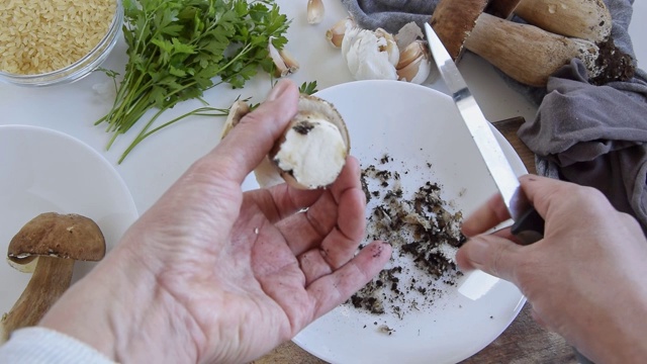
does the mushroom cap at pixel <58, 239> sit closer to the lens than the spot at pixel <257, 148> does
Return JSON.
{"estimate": false}

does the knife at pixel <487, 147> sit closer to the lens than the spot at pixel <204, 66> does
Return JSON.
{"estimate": true}

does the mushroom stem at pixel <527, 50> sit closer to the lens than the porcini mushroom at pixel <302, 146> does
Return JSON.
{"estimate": false}

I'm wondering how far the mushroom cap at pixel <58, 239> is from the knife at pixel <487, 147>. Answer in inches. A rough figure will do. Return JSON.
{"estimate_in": 10}

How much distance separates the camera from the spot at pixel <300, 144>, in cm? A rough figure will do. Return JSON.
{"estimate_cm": 45}

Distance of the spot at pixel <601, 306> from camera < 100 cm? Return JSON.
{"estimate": true}

